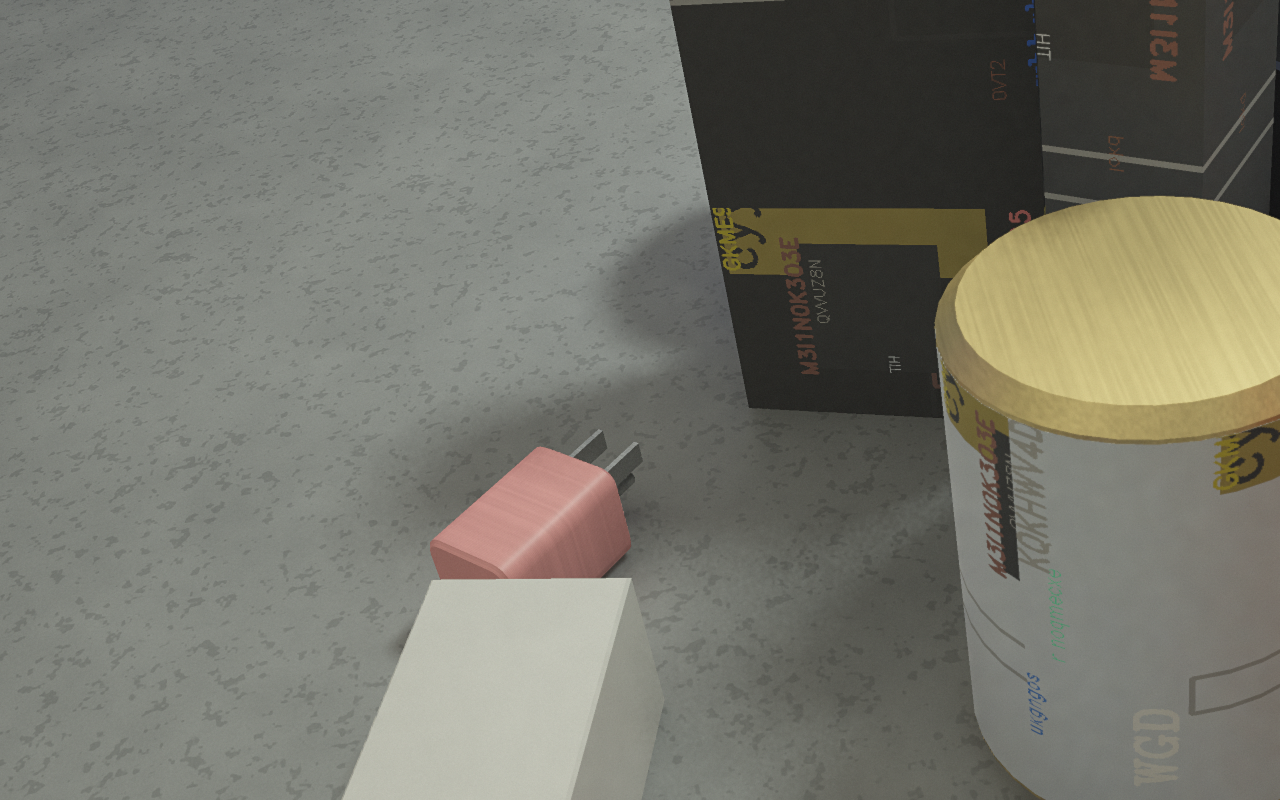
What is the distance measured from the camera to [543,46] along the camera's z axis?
2.300 ft

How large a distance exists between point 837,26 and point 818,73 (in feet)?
0.045

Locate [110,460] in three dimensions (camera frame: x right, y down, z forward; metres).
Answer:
(-0.169, 0.019, 0.505)

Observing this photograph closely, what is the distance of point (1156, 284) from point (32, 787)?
293mm

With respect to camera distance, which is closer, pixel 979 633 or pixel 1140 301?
pixel 1140 301

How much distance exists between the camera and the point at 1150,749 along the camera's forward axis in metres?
0.302

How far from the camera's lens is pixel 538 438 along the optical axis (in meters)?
0.469

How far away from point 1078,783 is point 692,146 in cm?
33.8

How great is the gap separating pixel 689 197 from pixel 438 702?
10.97 inches

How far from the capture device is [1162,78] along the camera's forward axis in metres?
0.321

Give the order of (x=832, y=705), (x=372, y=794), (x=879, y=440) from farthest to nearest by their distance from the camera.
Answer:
(x=879, y=440) → (x=832, y=705) → (x=372, y=794)

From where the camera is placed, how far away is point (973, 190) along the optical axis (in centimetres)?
39.1

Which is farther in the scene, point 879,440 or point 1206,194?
point 879,440

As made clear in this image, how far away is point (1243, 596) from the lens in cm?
27.8

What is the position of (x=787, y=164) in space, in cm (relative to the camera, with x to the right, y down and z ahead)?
(3.8, -6.0, 40.4)

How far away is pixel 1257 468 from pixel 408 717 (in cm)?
17.4

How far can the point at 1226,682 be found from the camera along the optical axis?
0.290 metres

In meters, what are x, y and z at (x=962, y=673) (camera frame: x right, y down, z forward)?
(0.075, 0.063, 0.365)

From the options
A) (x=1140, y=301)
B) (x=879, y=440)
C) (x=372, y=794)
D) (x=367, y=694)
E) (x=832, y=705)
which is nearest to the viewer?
(x=1140, y=301)

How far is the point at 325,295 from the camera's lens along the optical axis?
562mm

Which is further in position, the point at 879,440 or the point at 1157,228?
the point at 879,440

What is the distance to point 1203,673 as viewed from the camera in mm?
288

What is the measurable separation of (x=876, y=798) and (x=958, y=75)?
16.8 centimetres
